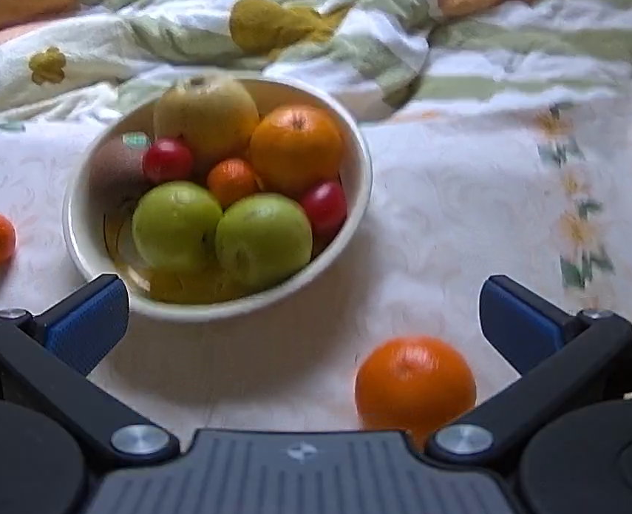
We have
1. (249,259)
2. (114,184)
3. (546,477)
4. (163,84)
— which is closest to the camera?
(546,477)

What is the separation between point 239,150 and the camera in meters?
0.345

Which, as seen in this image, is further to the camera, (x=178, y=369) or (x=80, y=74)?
(x=80, y=74)

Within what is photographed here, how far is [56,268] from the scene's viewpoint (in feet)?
1.137

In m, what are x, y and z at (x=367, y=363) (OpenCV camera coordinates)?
(0.025, 0.052, 0.266)

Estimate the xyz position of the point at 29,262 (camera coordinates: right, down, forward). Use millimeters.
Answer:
(-199, 11, 351)

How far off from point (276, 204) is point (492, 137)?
0.186m

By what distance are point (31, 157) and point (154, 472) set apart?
0.426 metres

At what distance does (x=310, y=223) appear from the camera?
0.997 feet

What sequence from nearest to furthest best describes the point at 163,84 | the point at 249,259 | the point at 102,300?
the point at 102,300
the point at 249,259
the point at 163,84

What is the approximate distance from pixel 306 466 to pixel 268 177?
28.4 centimetres

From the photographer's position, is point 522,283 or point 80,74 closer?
point 522,283

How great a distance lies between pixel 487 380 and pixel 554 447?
0.240 meters

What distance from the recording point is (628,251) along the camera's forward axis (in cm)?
31.3

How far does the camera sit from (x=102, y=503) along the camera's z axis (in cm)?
5.1

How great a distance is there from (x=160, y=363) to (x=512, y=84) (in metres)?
0.575

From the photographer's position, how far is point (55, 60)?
28.86 inches

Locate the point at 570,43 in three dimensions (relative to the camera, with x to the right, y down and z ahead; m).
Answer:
(0.379, -0.298, 0.705)

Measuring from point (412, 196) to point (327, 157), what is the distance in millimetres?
65

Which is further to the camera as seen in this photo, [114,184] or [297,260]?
[114,184]

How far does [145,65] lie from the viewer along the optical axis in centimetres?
74.8

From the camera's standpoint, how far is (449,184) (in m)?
0.359

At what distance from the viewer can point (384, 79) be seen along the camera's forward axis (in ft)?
2.103
